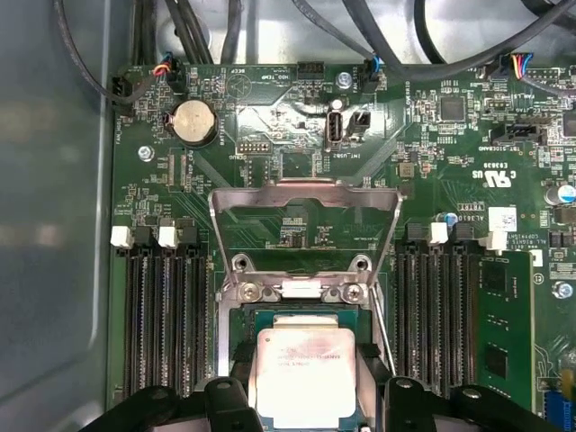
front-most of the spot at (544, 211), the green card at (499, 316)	the green card at (499, 316)
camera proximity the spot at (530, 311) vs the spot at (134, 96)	the spot at (530, 311)
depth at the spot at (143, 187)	0.17 m
